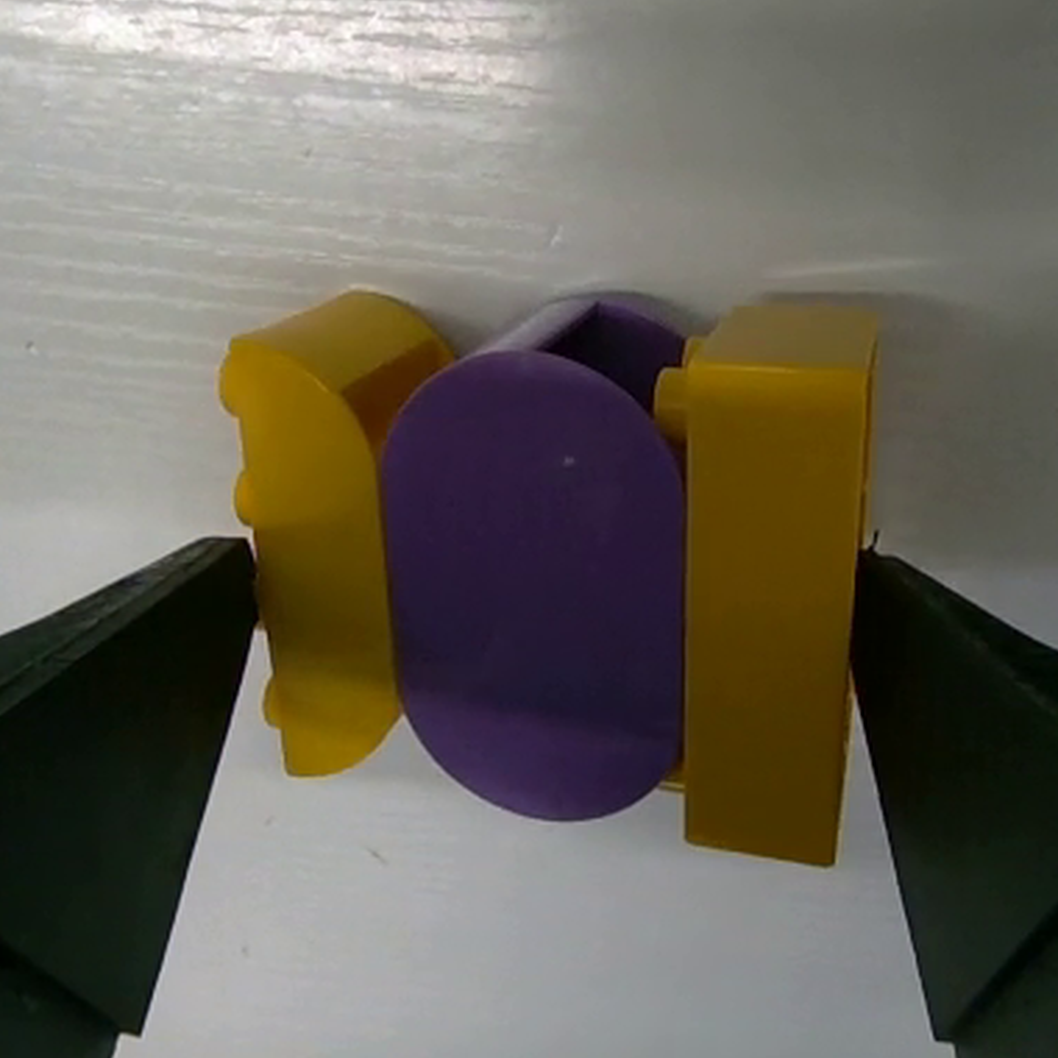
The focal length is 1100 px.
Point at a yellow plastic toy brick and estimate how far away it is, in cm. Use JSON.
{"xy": [318, 382], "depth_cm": 13.3}
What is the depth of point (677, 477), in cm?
12.7
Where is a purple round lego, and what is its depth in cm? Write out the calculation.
Position in the image: (535, 502)
Opposite edges: (388, 561), (683, 561)
Size in the image = 683 - 388 = 295 px
Physical size: about 3.7 cm
Distance from the camera = focal length * physical size / size in the image = 1100 * 3.7 / 295 = 13.8 cm
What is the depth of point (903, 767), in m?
0.123
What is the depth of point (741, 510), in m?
0.126
